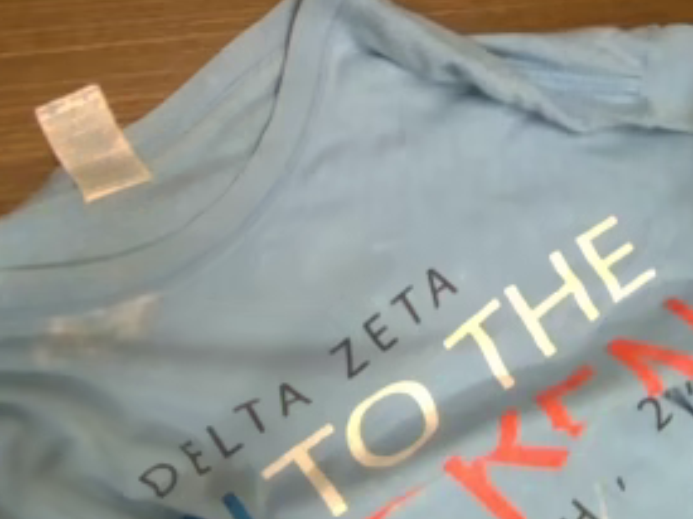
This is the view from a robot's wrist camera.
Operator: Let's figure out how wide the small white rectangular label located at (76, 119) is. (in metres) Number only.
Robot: 0.025
